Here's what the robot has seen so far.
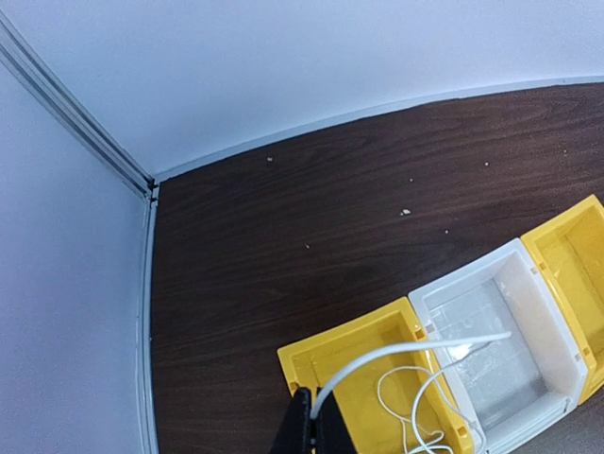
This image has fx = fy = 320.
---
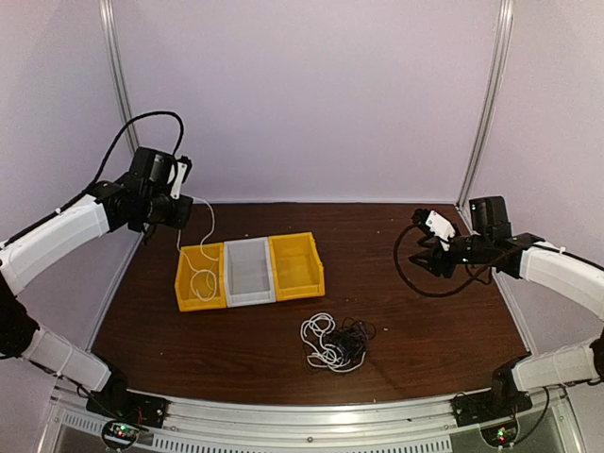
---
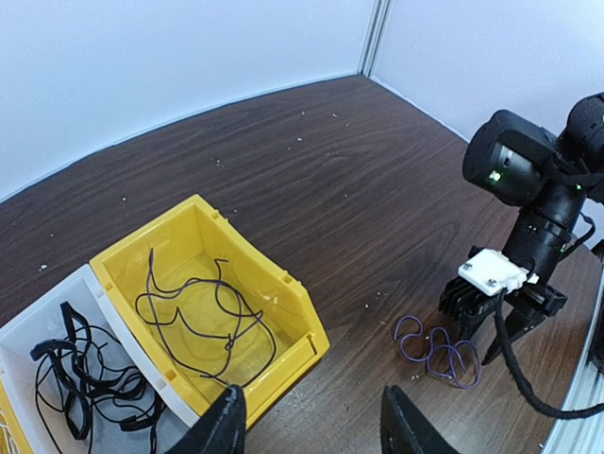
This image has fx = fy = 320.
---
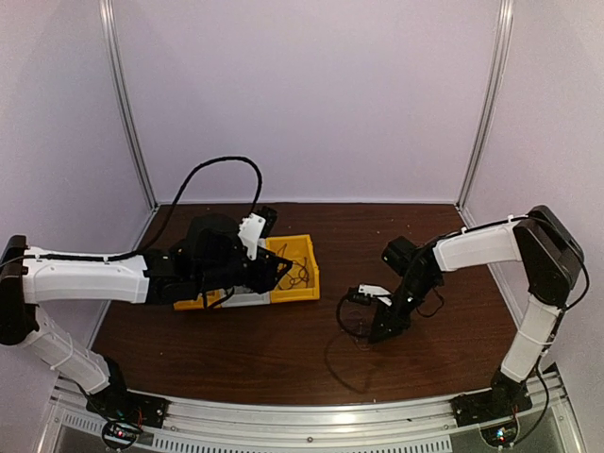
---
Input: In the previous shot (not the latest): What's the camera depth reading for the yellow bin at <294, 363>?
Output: I'd say 24.3 cm.
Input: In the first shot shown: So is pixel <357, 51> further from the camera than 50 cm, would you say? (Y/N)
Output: N.
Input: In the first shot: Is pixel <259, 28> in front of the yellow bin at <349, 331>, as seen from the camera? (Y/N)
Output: N.
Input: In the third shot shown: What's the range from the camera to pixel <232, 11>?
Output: The camera is 43.5 cm from pixel <232, 11>.
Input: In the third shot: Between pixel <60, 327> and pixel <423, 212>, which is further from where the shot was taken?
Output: It's pixel <423, 212>.
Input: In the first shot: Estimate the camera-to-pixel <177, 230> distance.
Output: It's about 44.5 cm away.
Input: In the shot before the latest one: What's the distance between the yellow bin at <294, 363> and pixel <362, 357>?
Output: Around 8.2 cm, point to point.
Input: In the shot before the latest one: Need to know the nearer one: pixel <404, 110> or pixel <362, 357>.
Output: pixel <362, 357>
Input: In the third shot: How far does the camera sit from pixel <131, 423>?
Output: Somewhere near 19.0 cm.
